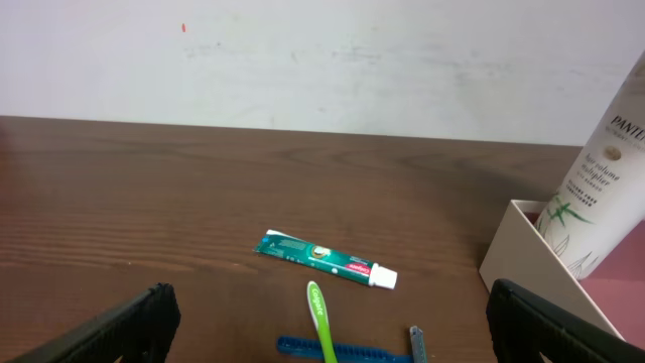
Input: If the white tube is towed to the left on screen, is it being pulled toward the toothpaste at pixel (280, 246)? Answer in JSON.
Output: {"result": "yes"}
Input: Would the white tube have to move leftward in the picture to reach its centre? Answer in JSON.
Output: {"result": "yes"}
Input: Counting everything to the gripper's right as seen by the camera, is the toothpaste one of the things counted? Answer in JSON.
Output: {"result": "no"}
